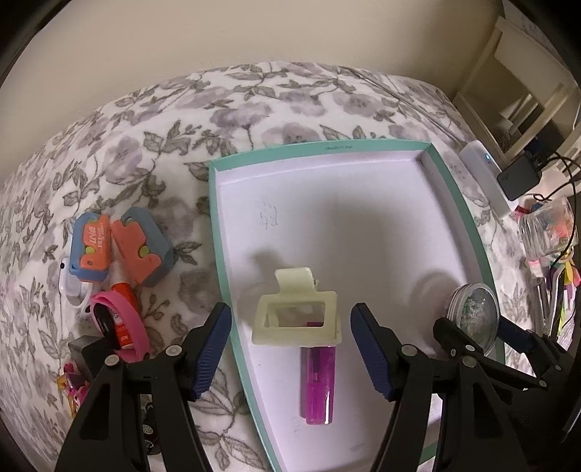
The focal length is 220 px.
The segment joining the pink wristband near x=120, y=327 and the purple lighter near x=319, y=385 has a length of 15.6 cm.
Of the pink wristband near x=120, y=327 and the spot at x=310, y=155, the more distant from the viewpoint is the spot at x=310, y=155.
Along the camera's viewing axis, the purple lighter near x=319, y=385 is 13.5 cm out.
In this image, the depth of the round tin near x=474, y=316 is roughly 13.5 cm.
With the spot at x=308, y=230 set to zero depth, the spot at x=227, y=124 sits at 3.7 cm.
